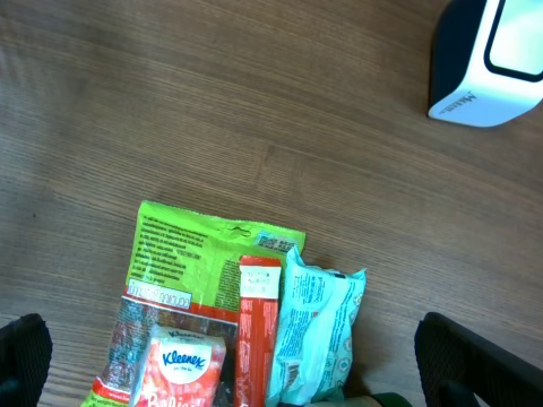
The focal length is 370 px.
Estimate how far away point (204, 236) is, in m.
0.290
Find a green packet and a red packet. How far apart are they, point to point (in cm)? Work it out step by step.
Green packet: pixel (190, 243), depth ~ 28.7 cm
Red packet: pixel (260, 269), depth ~ 28.9 cm
Difference in the image plane ~ 5.9 cm
Depth difference = 28.9 - 28.7 = 0.2 cm
Straight-line distance = sqrt(difference in the image plane**2 + depth difference**2) = sqrt(5.9**2 + 0.2**2) = 5.9 cm
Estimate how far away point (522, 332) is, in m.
0.375
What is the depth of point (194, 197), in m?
0.311
